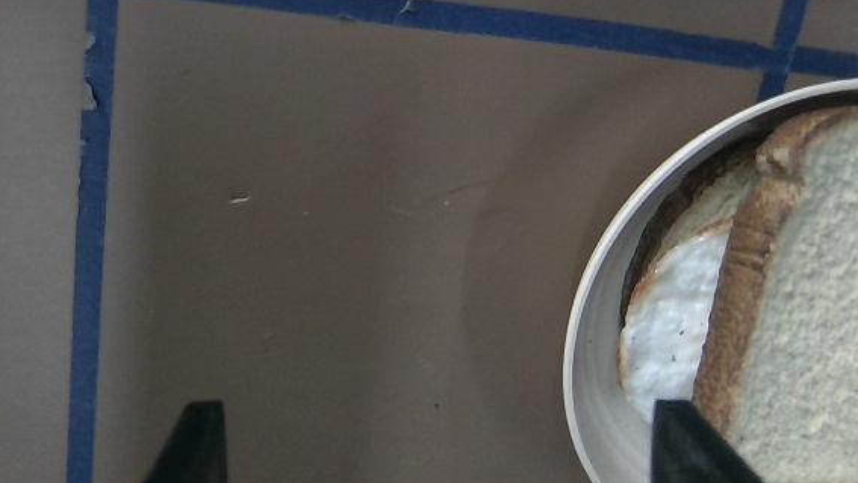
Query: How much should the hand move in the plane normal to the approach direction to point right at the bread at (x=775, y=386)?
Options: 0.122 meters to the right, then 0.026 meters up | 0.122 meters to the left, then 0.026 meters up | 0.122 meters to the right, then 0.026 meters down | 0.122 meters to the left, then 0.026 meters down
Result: 0.122 meters to the right, then 0.026 meters down
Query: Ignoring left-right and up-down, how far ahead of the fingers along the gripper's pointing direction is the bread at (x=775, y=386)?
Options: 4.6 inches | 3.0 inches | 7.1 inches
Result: 3.0 inches
